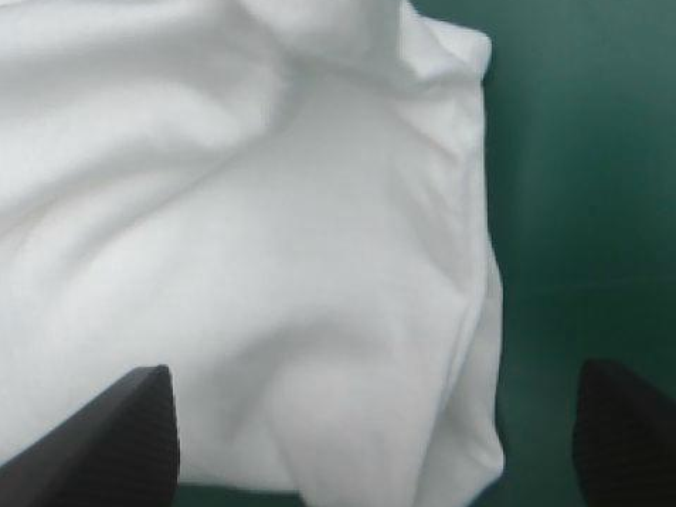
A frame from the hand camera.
From where the picture was taken, the point at (x=649, y=264) is about 15.2 centimeters away.
The real-world distance between the point at (x=248, y=181) and the point at (x=88, y=388) is approximately 7.0 centimeters.
The z-distance from the camera to the point at (x=413, y=174) is 16.3 centimeters.
The point at (x=223, y=477) has a depth from the camera of 18.8 centimeters.
The point at (x=622, y=145) sits 15.1 centimeters from the camera.
